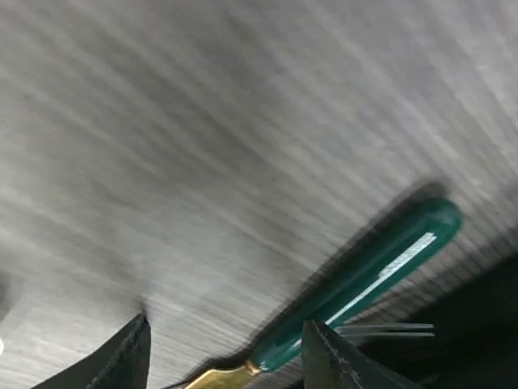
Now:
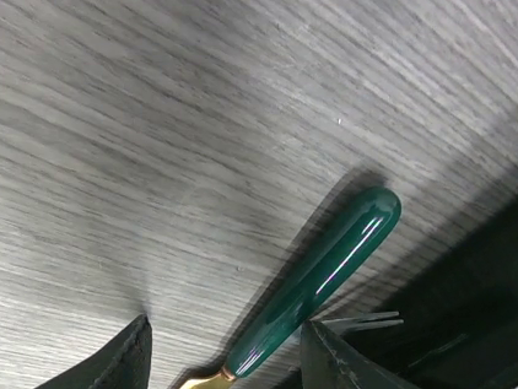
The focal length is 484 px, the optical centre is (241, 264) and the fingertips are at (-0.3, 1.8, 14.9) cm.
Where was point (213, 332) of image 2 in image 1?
[246, 323]
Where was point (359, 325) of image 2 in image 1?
[385, 334]
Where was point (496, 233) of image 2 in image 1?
out of view
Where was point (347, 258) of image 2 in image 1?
[400, 265]
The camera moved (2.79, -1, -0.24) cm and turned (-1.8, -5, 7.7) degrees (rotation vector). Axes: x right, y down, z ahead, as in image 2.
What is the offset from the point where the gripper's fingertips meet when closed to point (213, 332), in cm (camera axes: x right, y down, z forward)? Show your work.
Same point in image 1: (246, 323)
Lens distortion: small
Without the rotation = (246, 323) rotated by (1.8, 5, -7.7) degrees = (295, 304)
Shift in x = 295 - 213 = 82 px
Pixels from centre = 295 - 241 = 54 px
Depth = (focal length · move right - pixels from centre · move ahead) / shift = (484 · 2.79 - 54 · (-0.24)) / 82 = (1350.36 - (-12.96)) / 82 = 1363.32 / 82 = 16.6 cm
Right of the camera = (x - centre x) · depth / focal length = (213 - 241) · 16.6 / 484 = -1.0 cm
Down from the camera = (y - centre y) · depth / focal length = (332 - 264) · 16.6 / 484 = 2.3 cm
Offset = (right, down, depth) - fingertips = (-1.0, 2.3, 16.6) - (-0.3, 1.8, 14.9) = (-0.7, 0.5, 1.7) cm
Would the fingertips close on that exact spot? maybe
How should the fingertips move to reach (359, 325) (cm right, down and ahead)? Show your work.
Same point in image 1: (385, 334)
Lens distortion: small
Without the rotation = (385, 334) rotated by (1.8, 5, -7.7) degrees = (439, 297)
Shift in x = 439 - 359 = 80 px
Pixels from centre = 439 - 241 = 198 px
Depth = (focal length · move right - pixels from centre · move ahead) / shift = (484 · 2.79 - 198 · (-0.24)) / 80 = (1350.36 - (-47.52)) / 80 = 1397.88 / 80 = 17.5 cm
Right of the camera = (x - centre x) · depth / focal length = (359 - 241) · 17.5 / 484 = 4.3 cm
Down from the camera = (y - centre y) · depth / focal length = (325 - 264) · 17.5 / 484 = 2.2 cm
Offset = (right, down, depth) - fingertips = (4.3, 2.2, 17.5) - (-0.3, 1.8, 14.9) = (4.6, 0.4, 2.6) cm
Would the fingertips close on that exact spot? no
